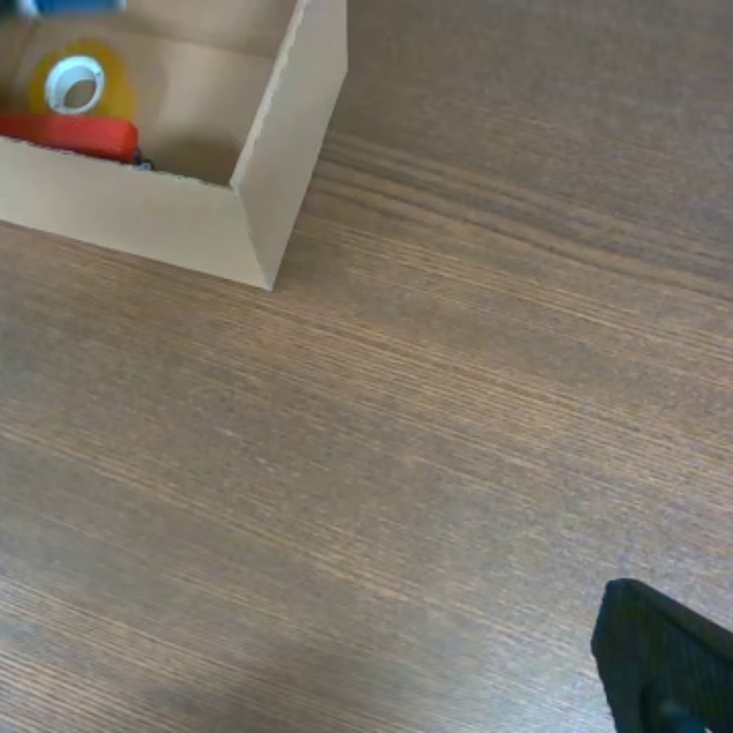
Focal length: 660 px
What's the remaining forward stroke to the box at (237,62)?

around 13.1 inches

Tell me how much farther the gripper must advance to line up with the yellow tape roll.

around 13.3 inches

The box, relative to the gripper: left side or right side?

left

Aligning with the yellow tape roll. Lateral correction? Vertical correction?

left by 4.0 inches, up by 3.0 inches

